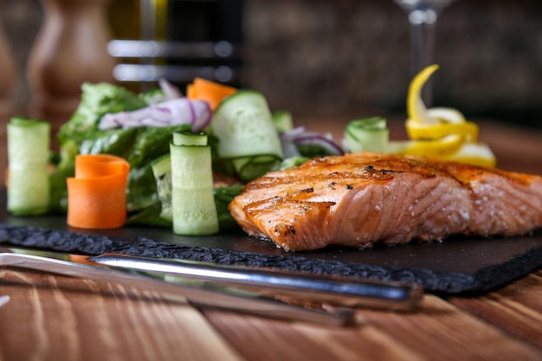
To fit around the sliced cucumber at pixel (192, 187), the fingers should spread 1.7 cm.
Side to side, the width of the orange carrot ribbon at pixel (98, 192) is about 2.5 cm.
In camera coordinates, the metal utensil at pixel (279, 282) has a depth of 43.7 cm.
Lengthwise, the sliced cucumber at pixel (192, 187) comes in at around 4.1 cm.
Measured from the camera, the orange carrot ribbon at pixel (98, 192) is 54.7 cm away.
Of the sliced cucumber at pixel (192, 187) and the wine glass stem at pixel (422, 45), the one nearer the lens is the sliced cucumber.
